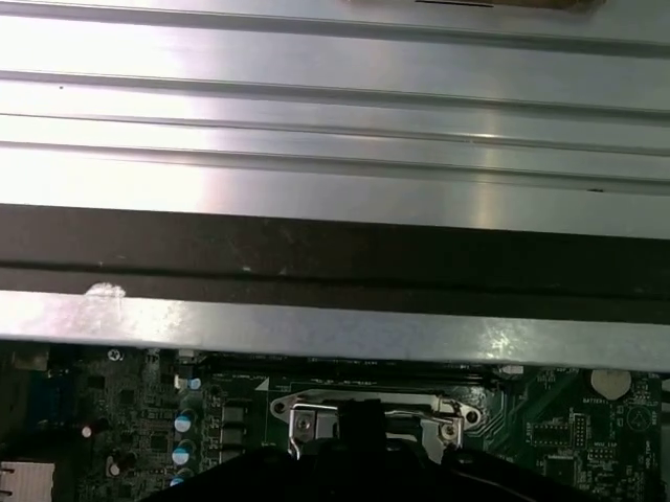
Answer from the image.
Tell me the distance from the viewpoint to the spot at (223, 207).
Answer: It's about 23.3 cm away.
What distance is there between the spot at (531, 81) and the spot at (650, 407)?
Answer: 18.2 cm or so.
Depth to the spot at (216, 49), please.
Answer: 22.8 cm from the camera.
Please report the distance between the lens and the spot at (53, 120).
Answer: I'd estimate 22.8 cm.
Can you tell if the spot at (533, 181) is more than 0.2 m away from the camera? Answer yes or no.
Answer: Yes
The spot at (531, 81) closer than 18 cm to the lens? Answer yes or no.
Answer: No
